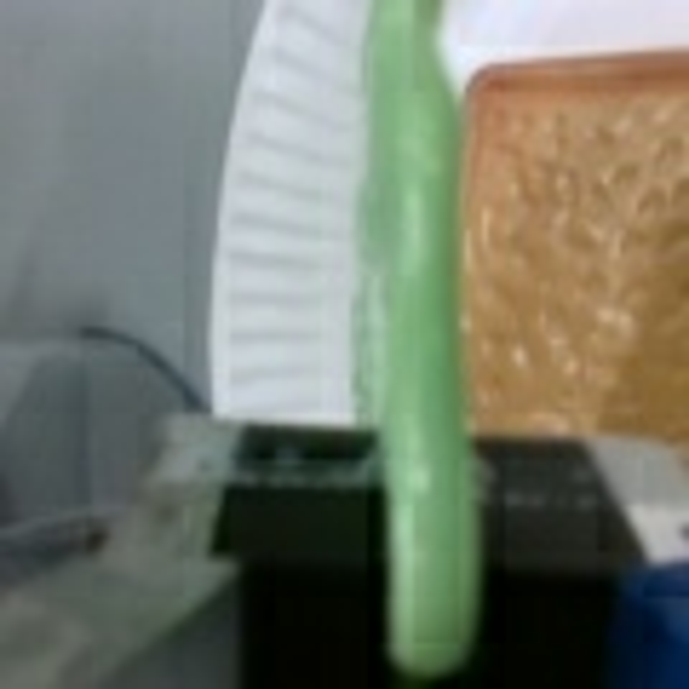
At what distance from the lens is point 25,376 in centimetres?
26.2

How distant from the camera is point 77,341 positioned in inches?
11.14

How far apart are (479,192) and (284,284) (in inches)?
2.54

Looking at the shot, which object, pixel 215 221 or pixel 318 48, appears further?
pixel 215 221

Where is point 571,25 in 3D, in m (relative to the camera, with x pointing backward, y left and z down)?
(-0.149, -0.034, -0.059)

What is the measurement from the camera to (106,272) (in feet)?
0.953

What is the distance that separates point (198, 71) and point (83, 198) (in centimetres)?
7.3

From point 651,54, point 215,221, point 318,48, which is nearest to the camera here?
point 651,54

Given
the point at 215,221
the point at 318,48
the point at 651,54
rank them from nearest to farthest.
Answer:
the point at 651,54, the point at 318,48, the point at 215,221

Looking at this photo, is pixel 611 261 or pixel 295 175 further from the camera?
pixel 295 175

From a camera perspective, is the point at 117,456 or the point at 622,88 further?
the point at 117,456

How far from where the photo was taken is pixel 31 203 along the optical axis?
331 mm

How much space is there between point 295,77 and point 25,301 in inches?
7.35

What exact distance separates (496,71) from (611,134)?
0.080 ft

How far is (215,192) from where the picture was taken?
249 mm

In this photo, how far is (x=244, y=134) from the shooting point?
0.196 m

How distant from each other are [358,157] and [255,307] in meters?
0.041

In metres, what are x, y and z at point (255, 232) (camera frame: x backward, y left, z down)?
(-0.198, 0.027, -0.032)

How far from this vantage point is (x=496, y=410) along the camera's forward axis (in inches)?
5.57

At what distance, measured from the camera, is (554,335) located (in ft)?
0.436

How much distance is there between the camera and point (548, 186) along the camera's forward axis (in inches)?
5.30

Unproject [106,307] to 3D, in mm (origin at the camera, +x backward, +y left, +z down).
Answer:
(-289, 88, -21)

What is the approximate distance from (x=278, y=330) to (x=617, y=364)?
0.091 metres
